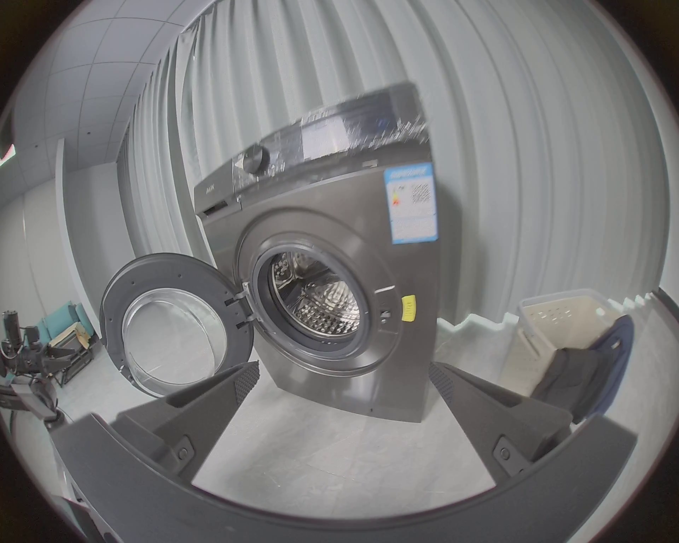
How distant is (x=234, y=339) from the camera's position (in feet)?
1.548

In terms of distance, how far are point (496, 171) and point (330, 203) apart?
2.499 feet

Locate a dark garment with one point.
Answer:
[565,379]

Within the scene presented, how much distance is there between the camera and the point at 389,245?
289mm

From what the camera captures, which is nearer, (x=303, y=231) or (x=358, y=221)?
(x=358, y=221)

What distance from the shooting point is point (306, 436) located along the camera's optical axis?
1.656 feet

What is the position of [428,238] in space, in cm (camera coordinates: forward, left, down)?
(26.3, -13.4, -5.0)

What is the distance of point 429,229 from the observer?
0.842 feet

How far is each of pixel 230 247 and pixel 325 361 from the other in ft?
1.313

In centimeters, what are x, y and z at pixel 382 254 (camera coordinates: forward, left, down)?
(30.0, -7.1, -2.7)

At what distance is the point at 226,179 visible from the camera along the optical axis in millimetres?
355

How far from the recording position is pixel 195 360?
948mm

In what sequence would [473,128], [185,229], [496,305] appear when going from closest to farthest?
[473,128]
[496,305]
[185,229]

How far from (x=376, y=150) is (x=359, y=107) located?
2.96 inches

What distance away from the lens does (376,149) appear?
23.5 centimetres

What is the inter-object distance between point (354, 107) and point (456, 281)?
0.792 meters

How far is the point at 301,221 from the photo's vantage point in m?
0.337
